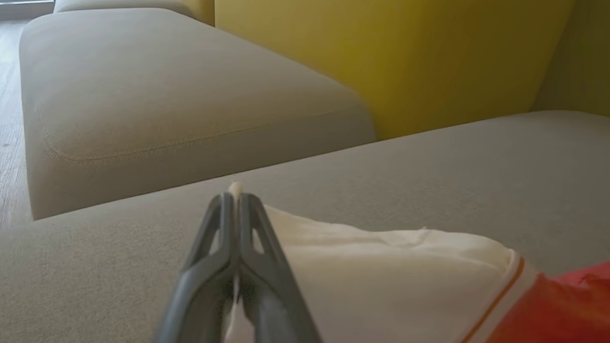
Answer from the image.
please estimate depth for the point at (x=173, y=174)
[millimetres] 492 mm
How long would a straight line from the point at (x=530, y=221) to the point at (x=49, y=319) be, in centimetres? 34.8 cm
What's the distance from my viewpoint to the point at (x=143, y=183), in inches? 18.5 in
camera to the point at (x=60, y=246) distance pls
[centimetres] 25.7 cm
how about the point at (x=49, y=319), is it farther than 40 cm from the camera No
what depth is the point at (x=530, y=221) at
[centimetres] 33.0 cm
